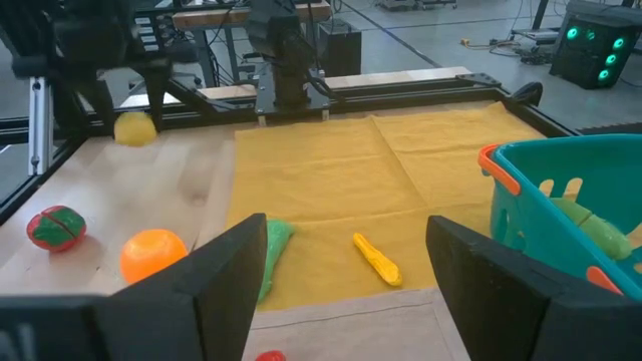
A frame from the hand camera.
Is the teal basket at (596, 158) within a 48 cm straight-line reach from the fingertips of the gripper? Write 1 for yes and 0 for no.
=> 1
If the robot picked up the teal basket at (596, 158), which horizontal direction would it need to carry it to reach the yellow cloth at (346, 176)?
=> left
